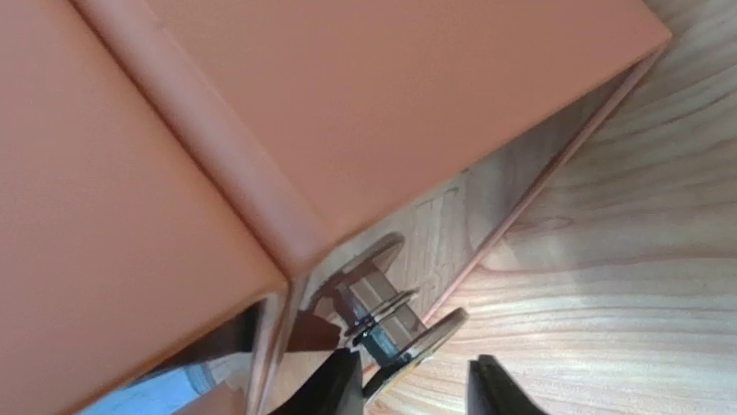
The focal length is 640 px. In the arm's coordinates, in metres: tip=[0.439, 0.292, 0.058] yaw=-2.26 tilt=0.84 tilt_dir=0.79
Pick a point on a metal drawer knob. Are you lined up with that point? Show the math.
Metal drawer knob: at (400, 326)
Going straight down, the gripper lands at: (531, 281)
Error right in the picture ≈ 0.000 m
Error up in the picture ≈ 0.018 m, ignoring height (the point only appears below the landing spot because of the viewpoint)
Picture right, in the arm's axes = (cos(yaw), sin(yaw)) = (cos(-2.26), sin(-2.26)) = (-0.636, -0.772)
Picture up, in the arm's axes = (-sin(yaw), cos(yaw)) = (0.772, -0.636)
Move = error right × picture right + error up × picture up = 0.000 × (-0.636, -0.772) + 0.018 × (0.772, -0.636) = (0.014, -0.011) m
Goal = tip + move = (0.439, 0.292) + (0.014, -0.011) = (0.453, 0.281) m
Length of the move = √(0.014² + (-0.011)²) = 0.018 m
Lined up (within 0.02 m)? 0.018 < 0.02, so yes
